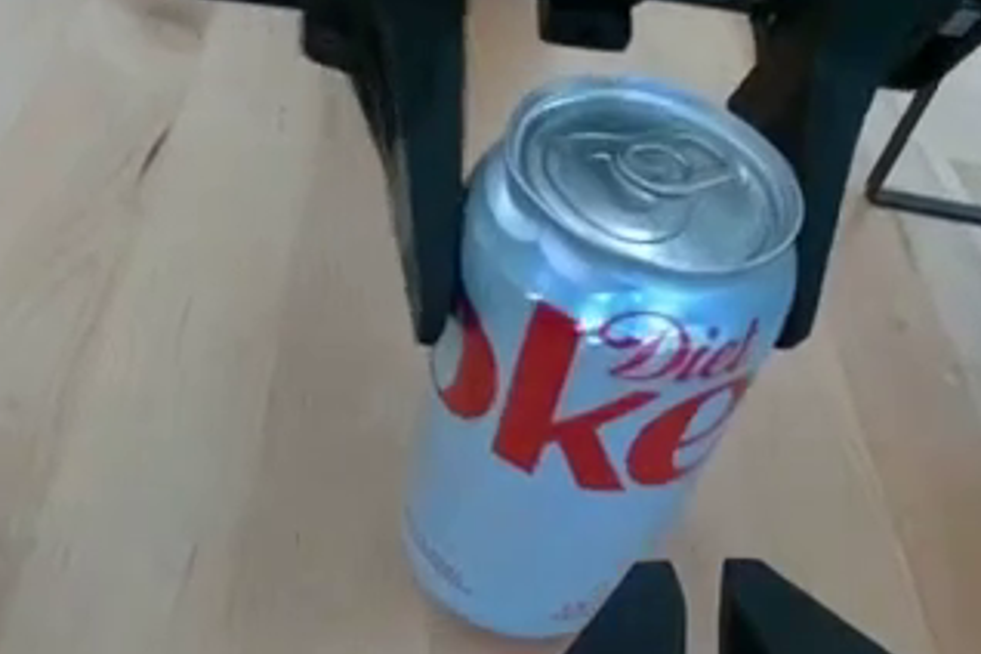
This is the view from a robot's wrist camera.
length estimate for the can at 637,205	0.12 metres
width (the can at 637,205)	0.05 metres
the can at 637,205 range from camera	0.17 metres
